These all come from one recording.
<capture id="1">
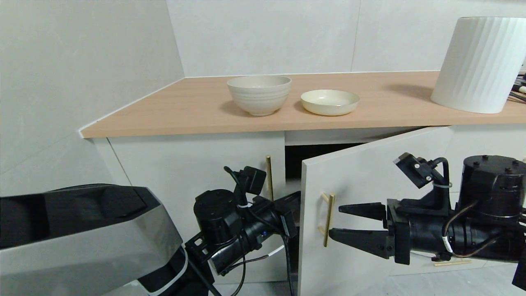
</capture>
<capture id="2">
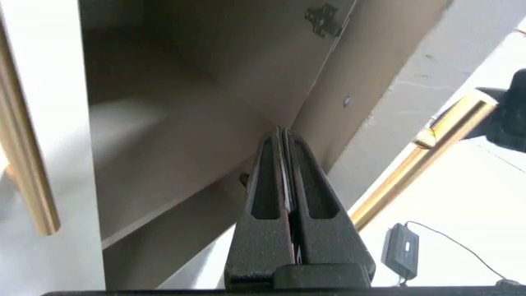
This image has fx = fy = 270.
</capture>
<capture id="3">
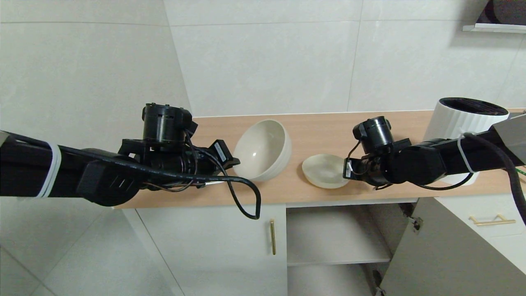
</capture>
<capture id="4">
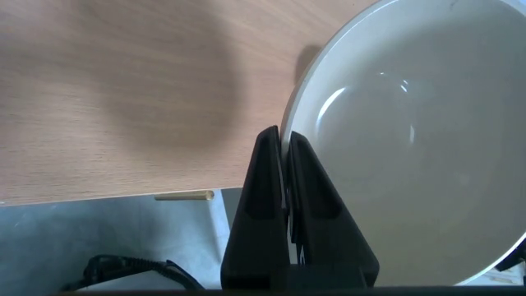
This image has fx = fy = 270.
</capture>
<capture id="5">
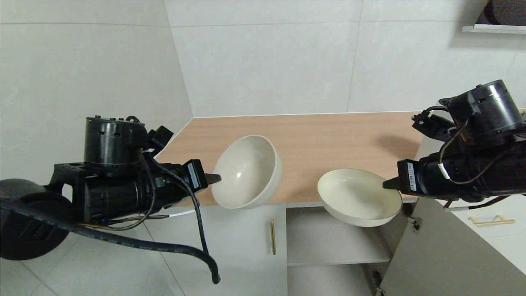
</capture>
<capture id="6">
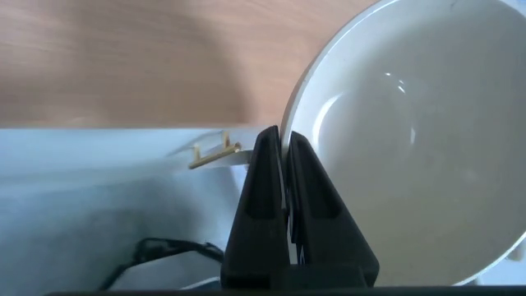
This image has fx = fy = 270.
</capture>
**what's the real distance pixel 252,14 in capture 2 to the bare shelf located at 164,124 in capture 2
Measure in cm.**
roughly 26.4cm

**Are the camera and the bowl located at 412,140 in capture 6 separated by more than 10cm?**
yes

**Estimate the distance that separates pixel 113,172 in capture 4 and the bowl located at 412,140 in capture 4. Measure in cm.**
My estimate is 18.0cm.

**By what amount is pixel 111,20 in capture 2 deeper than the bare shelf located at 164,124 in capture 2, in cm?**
That's about 17.4cm.

